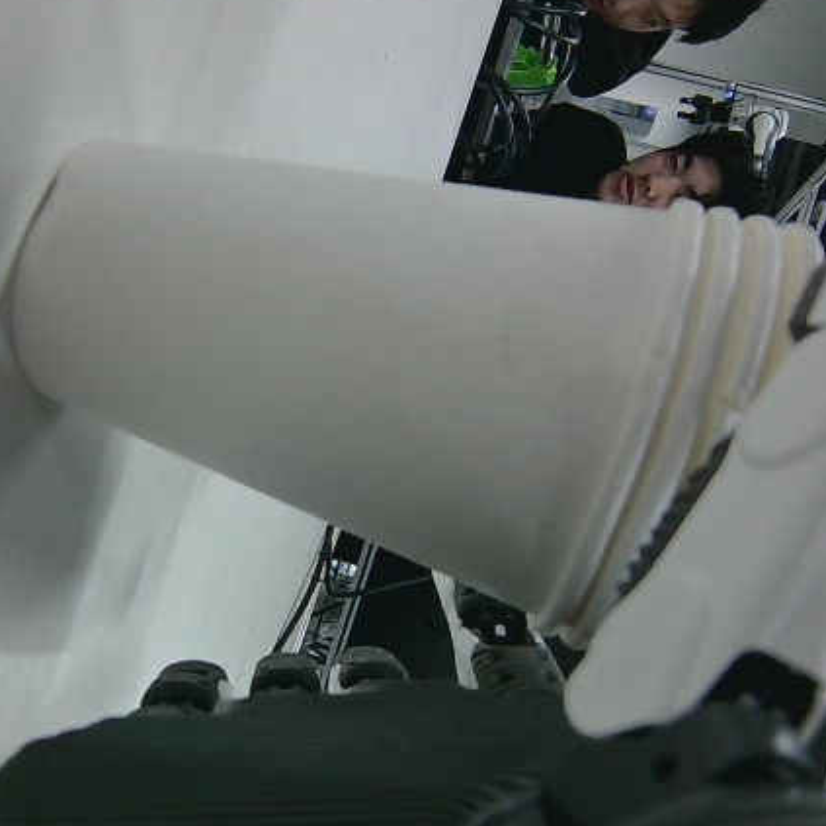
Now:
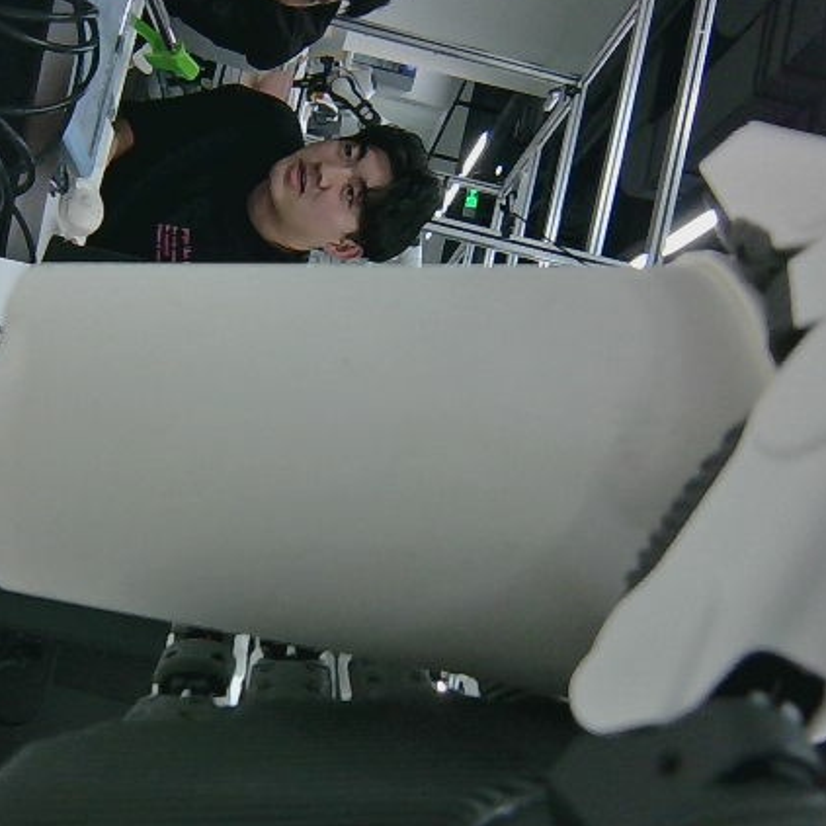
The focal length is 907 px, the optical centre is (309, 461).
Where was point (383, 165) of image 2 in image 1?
[713, 172]
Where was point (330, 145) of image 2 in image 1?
[656, 157]
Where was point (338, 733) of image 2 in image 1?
on the gripper
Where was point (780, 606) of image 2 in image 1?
moved
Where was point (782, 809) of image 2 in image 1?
on the gripper
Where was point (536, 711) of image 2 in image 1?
on the gripper
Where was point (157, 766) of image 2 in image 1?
on the gripper
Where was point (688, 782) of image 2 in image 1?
on the gripper
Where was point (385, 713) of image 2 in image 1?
on the gripper
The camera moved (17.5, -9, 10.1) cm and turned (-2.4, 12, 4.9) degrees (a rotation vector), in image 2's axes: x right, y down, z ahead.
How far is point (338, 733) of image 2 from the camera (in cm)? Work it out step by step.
Match in image 1: it moves with the camera, so can't triangulate
Depth by eye ≈ 9.5 cm
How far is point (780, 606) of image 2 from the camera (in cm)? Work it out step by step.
Match in image 1: it moved, so can't triangulate
Depth by eye ≈ 8.2 cm
